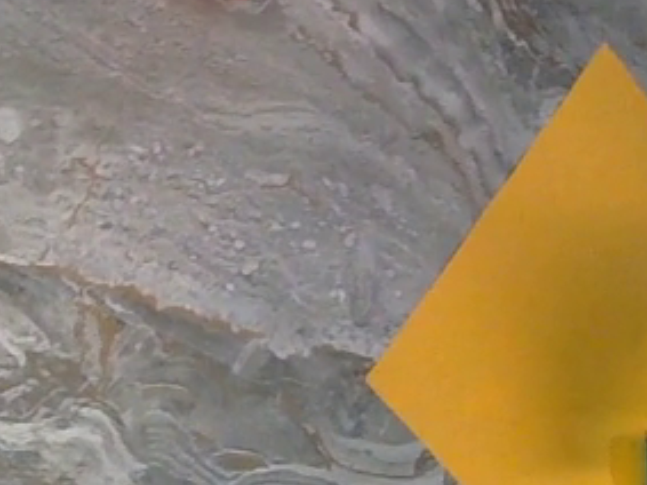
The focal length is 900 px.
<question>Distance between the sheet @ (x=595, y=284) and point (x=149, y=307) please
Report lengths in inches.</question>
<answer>approx. 7.2 inches</answer>
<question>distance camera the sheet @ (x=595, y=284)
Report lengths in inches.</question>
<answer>approx. 13.9 inches</answer>
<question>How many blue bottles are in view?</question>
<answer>None</answer>
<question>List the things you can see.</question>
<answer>A flat yellow-orange item, a marbled surface</answer>
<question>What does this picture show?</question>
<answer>A plain yellow-orange item with straight edges lies partly in view on a grey, marbled surface with brownish veins.</answer>
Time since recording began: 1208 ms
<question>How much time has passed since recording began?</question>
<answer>1208 ms</answer>
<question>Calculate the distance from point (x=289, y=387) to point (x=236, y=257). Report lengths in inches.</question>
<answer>approx. 1.6 inches</answer>
